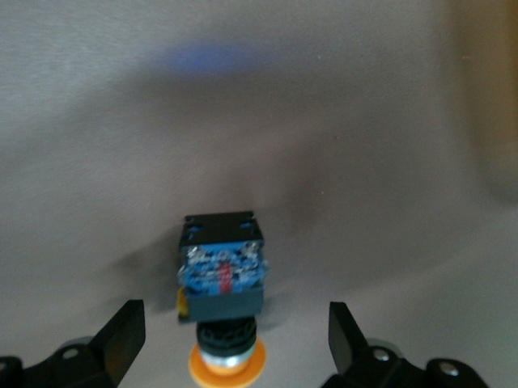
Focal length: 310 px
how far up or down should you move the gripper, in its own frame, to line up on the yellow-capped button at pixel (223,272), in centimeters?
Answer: In the wrist camera image, the vertical offset of the yellow-capped button at pixel (223,272) from the gripper's pointing line is 3.3 cm up.
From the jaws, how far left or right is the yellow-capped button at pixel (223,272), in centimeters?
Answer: To be in line with the yellow-capped button at pixel (223,272), the fingertips should slide 0.4 cm left.
